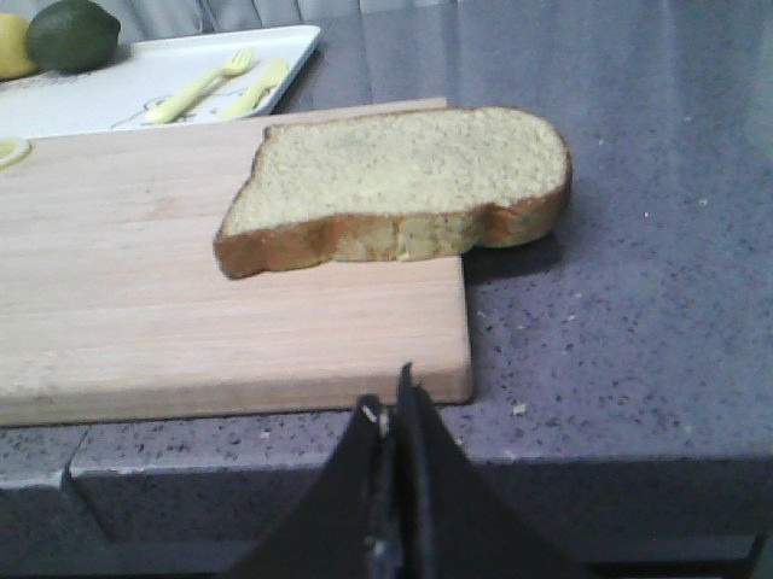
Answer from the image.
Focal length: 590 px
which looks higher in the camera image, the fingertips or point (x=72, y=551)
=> In the camera image, the fingertips appear higher than point (x=72, y=551).
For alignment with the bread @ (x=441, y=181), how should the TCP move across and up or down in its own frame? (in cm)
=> Go 2.0cm to the right and 2.2cm up.
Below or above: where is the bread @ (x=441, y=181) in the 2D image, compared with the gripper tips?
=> The bread @ (x=441, y=181) appears above the gripper tips in the 2D image.
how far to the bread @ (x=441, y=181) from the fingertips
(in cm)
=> It measures 14.4cm.
